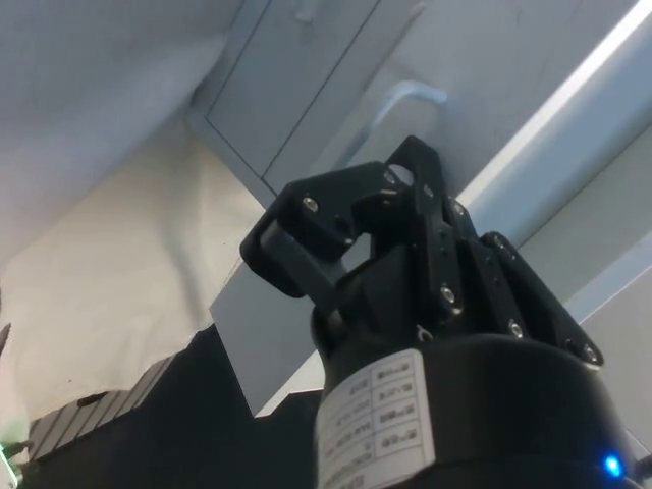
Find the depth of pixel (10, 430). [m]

0.699 metres

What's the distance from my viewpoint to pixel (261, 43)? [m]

0.489 metres

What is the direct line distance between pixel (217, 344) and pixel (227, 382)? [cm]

9.6 centimetres

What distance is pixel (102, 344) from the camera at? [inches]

31.8 inches

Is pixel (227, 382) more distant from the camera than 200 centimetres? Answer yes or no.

no

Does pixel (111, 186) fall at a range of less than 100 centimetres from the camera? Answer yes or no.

yes

